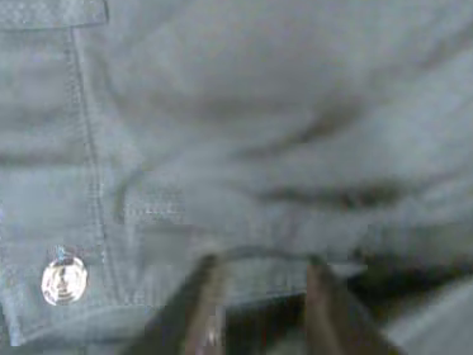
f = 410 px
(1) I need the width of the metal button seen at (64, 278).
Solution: Close to 1.7 cm.
